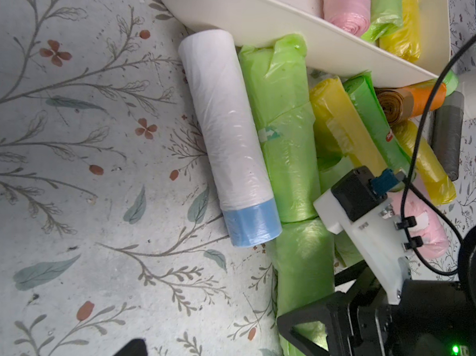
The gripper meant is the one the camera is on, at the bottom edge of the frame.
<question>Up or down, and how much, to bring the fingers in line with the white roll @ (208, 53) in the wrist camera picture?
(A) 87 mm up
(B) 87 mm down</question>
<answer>A</answer>
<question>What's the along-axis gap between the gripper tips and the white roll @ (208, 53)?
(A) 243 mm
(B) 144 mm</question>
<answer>B</answer>
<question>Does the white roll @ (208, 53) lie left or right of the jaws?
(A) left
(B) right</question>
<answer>A</answer>
